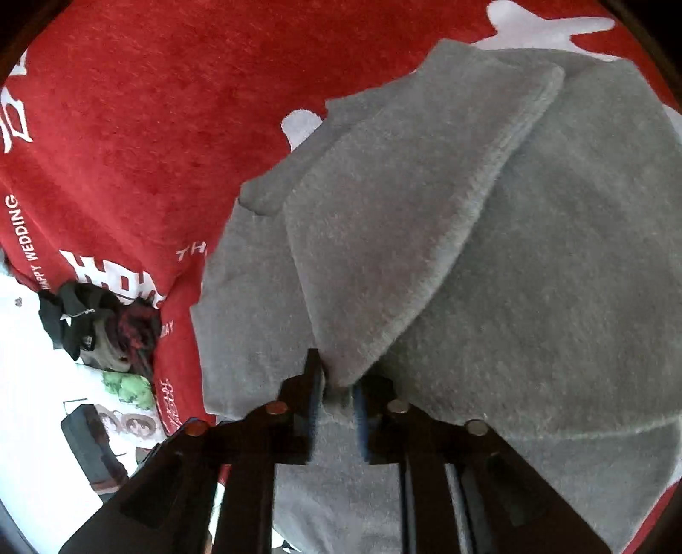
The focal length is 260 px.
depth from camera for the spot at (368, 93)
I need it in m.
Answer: 0.140 meters.
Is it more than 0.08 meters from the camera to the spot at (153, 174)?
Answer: Yes.
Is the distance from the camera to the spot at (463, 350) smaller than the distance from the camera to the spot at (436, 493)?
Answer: No.
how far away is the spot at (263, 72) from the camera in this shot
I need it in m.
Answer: 0.124 meters.
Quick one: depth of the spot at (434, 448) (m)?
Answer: 0.061 meters.
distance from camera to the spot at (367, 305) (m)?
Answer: 0.120 meters.
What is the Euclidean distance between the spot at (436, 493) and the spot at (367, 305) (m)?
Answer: 0.086 meters.
